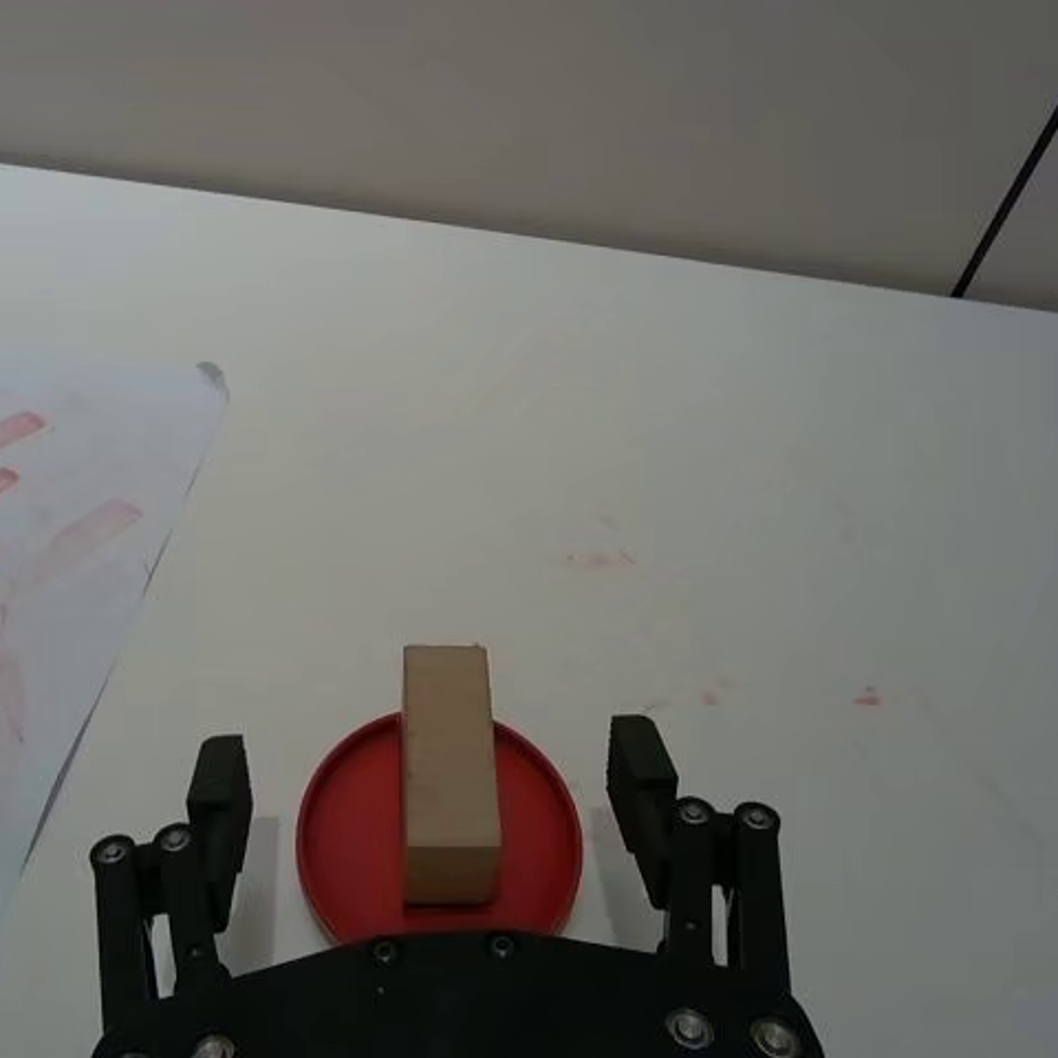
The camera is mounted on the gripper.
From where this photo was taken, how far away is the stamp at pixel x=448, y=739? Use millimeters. Roughly 182 millimeters from the viewpoint.
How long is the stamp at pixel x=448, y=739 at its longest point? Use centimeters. 5.5 centimeters end to end.
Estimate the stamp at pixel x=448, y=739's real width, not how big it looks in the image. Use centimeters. I'd estimate 1.9 centimeters.
